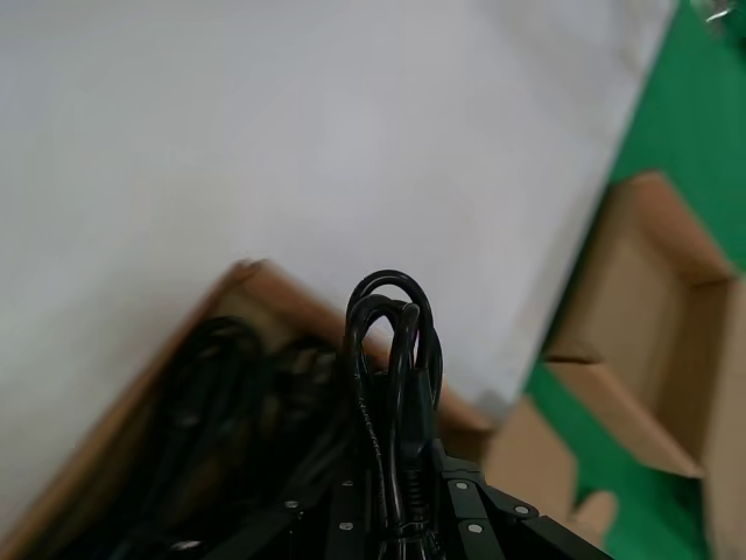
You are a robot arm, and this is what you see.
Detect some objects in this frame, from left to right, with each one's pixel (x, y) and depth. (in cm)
1. brown cardboard box: [280, 308]; 27.8 cm
2. brown cardboard box: [525, 459]; 33.7 cm
3. brown cardboard box: [651, 335]; 50.2 cm

